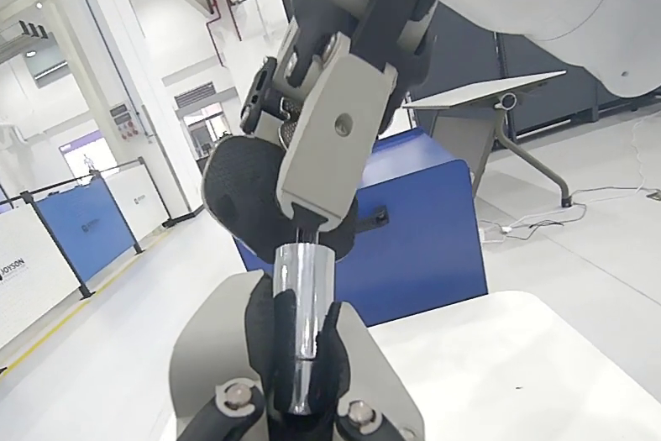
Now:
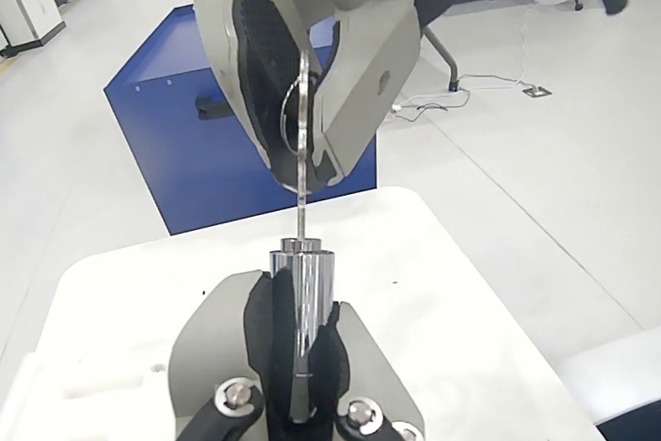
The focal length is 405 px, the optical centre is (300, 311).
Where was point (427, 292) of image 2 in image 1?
[560, 396]
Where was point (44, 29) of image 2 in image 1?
[196, 205]
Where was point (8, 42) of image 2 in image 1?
[169, 216]
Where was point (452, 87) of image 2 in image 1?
[565, 203]
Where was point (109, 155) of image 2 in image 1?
hidden
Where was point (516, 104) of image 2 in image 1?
[642, 209]
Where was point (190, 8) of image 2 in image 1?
hidden
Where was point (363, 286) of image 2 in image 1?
[480, 396]
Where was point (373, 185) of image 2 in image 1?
[484, 291]
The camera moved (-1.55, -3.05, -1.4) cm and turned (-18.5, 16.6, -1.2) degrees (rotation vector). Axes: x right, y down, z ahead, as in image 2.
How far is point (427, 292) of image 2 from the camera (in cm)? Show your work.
Same point in image 1: (560, 396)
Lens distortion: too large to triangulate
Estimated depth ≈ 50.6 cm
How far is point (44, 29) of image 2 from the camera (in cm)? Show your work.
Same point in image 1: (196, 205)
Lens distortion: too large to triangulate
Estimated depth ≈ 496.4 cm
